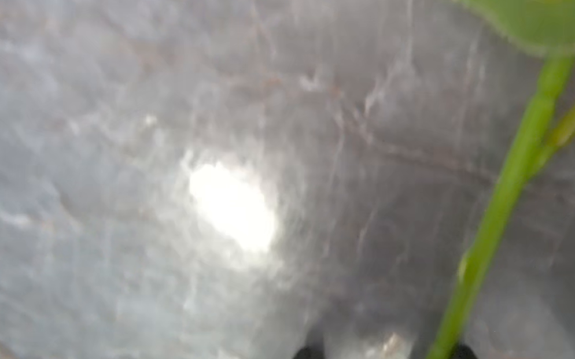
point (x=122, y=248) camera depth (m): 0.10
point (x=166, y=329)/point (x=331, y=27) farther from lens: point (x=166, y=329)
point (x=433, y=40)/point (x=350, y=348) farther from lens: point (x=350, y=348)
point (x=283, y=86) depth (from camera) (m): 0.08
